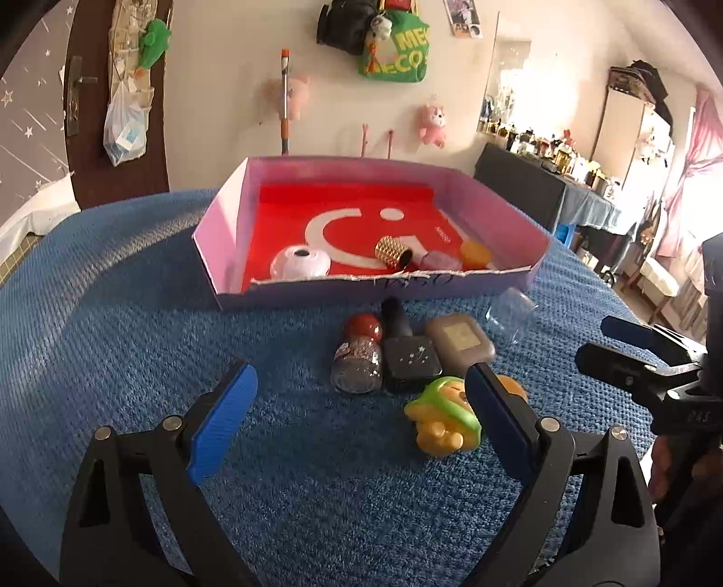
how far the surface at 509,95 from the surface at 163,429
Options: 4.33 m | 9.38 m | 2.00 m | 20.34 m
2.00 m
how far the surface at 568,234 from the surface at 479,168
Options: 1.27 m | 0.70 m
0.70 m
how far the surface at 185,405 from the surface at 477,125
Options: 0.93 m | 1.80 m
1.80 m
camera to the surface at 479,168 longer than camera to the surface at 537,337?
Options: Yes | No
Yes
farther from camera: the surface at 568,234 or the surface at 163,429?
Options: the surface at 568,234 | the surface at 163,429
the surface at 568,234
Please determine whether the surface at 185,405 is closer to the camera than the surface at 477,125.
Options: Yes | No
Yes
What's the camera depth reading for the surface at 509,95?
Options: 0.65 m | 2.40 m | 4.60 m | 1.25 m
1.25 m
